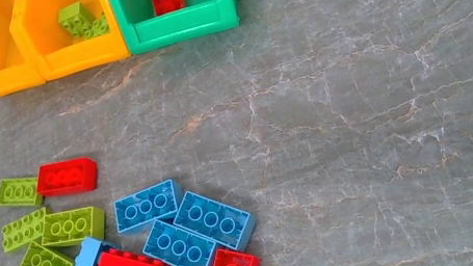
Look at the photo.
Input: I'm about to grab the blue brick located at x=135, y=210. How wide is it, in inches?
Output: 1.2
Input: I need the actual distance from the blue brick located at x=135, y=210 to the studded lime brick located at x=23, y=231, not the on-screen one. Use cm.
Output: 15.1
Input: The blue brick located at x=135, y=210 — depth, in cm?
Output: 38.6
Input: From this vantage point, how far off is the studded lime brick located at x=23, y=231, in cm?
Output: 44.7
